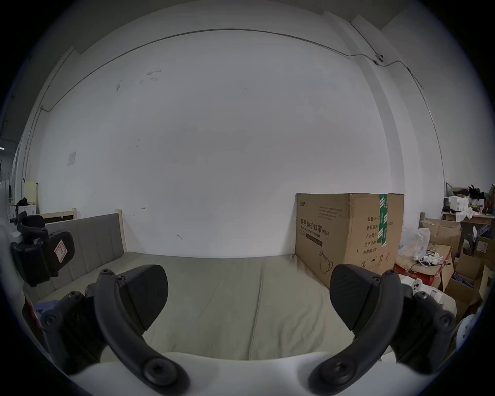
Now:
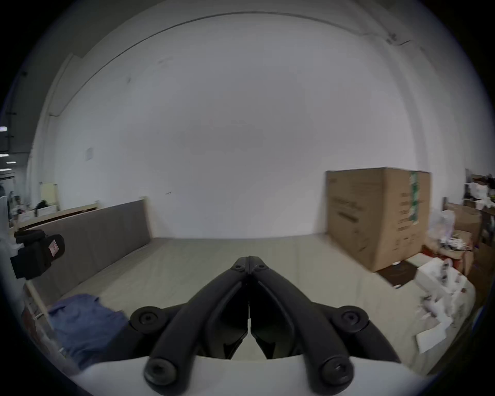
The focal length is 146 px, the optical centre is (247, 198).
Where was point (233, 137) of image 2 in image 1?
[207, 158]
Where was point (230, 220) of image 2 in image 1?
[199, 239]
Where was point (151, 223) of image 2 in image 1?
[125, 237]
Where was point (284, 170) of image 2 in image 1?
[253, 192]
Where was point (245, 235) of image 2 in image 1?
[214, 254]
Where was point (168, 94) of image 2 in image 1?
[151, 109]
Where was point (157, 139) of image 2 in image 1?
[135, 154]
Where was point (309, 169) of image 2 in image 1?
[279, 192]
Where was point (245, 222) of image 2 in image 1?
[214, 241]
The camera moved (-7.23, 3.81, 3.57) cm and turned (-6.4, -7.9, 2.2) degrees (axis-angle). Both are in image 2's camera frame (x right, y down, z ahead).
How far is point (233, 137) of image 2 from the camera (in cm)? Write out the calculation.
Same point in image 1: (207, 158)
Lens distortion: small
Without the rotation = (207, 158) rotated by (6.4, 7.9, -2.2) degrees = (225, 142)
Disparity in x = 225 - 233 = -8 px, too small to triangulate
Depth by eye ≈ 101.0 cm
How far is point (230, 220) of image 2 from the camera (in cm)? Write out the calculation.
Same point in image 1: (199, 239)
Lens distortion: small
Without the rotation = (199, 239) rotated by (6.4, 7.9, -2.2) degrees = (223, 222)
Disparity in x = 223 - 230 = -7 px, too small to triangulate
Depth by eye ≈ 110.2 cm
